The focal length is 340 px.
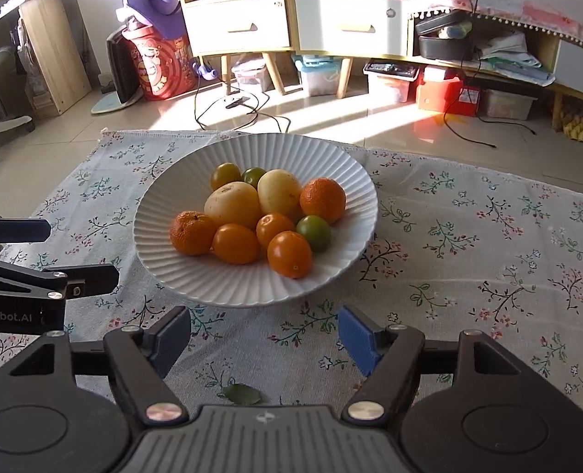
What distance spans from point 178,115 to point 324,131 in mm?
578

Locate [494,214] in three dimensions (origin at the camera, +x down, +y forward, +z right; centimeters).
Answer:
(-2.2, 31.1, 21.2)

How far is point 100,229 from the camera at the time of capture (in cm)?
32.7

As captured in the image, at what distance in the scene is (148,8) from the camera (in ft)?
3.257

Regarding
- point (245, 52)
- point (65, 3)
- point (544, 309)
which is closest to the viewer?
point (544, 309)

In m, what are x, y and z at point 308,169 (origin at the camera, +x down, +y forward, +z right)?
(-0.066, 0.337, 0.017)

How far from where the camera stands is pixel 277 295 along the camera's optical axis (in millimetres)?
223

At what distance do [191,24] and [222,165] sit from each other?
102.8cm

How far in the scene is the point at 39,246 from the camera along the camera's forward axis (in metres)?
0.315

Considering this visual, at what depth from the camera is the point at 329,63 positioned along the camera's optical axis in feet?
3.602

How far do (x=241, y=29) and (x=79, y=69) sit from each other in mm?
1141

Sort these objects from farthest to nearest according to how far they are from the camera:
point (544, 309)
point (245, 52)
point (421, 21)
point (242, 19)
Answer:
1. point (245, 52)
2. point (242, 19)
3. point (421, 21)
4. point (544, 309)

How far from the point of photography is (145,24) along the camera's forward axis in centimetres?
109.4

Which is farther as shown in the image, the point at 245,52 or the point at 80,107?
the point at 80,107

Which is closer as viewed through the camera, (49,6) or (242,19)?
(242,19)

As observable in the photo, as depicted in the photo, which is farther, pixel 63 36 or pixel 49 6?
pixel 63 36

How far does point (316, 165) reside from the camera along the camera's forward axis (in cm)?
33.4

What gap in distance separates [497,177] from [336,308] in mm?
261

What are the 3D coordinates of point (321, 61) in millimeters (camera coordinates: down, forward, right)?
(-621, 1103, 115)

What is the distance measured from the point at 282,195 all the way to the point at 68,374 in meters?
0.232

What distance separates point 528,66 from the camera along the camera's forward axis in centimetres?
82.5

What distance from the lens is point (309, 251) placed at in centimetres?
23.5

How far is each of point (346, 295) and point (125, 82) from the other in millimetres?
1425
